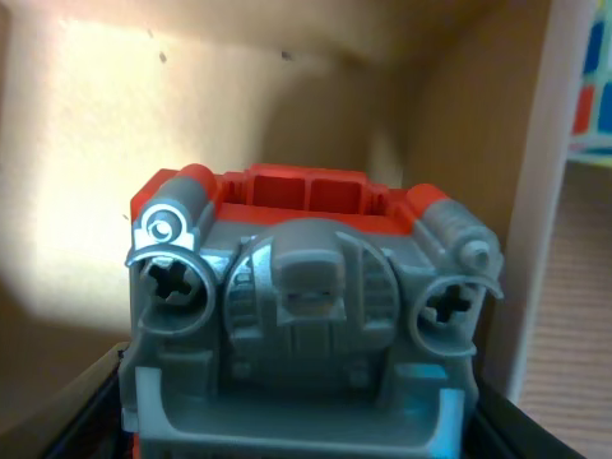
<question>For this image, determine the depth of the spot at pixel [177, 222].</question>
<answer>Depth: 6.2 centimetres.</answer>
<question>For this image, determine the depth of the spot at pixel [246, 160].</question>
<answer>Depth: 17.8 centimetres.</answer>
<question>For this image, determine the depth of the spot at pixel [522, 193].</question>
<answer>Depth: 9.0 centimetres.</answer>
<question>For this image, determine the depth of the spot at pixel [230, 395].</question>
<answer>Depth: 6.8 centimetres.</answer>
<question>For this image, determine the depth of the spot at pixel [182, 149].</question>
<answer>Depth: 17.6 centimetres.</answer>
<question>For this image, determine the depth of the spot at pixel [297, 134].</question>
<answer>Depth: 17.8 centimetres.</answer>
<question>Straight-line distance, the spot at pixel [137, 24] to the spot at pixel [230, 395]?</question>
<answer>About 16.2 centimetres.</answer>
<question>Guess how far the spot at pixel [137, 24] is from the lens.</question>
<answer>The spot at pixel [137, 24] sits about 16.8 centimetres away.</answer>
